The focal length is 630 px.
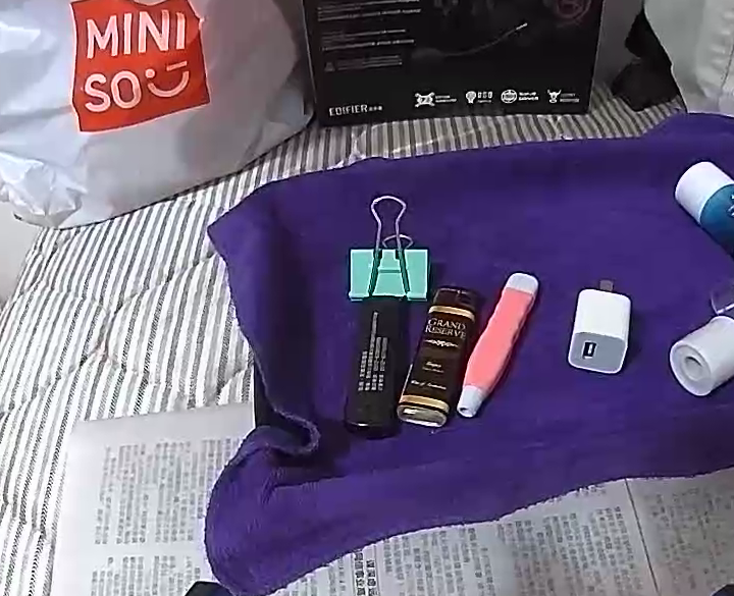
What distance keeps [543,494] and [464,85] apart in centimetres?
32.1

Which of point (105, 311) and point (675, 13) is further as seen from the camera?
point (675, 13)

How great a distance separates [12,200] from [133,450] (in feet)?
0.847

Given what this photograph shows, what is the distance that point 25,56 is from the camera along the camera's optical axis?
344 millimetres

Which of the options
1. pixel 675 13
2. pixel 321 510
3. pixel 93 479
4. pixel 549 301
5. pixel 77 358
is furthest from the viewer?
pixel 675 13

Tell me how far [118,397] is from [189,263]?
10.3 cm

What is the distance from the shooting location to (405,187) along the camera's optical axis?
36.9 centimetres

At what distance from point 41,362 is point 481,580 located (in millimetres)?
289

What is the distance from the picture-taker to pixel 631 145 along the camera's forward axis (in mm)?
367

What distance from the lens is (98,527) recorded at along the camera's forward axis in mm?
263

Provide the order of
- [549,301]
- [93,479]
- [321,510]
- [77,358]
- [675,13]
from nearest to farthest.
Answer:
[321,510] → [93,479] → [549,301] → [77,358] → [675,13]

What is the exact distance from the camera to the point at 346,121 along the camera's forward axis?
0.473 m

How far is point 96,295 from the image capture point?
384 millimetres

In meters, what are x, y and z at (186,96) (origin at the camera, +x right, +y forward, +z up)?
(-0.114, 0.365, 0.127)

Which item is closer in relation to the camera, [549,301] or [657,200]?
[549,301]

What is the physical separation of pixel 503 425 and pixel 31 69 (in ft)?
1.190

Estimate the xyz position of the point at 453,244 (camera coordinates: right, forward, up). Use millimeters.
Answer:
(49, 361, 32)

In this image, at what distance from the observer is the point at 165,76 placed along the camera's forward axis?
349 millimetres

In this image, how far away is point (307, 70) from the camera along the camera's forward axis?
456 mm

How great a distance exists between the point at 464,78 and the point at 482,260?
175 mm

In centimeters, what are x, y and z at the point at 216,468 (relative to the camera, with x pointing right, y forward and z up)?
(-7.2, 27.9, -7.6)

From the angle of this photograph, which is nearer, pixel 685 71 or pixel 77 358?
pixel 77 358

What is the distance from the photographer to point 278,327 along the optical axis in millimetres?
303
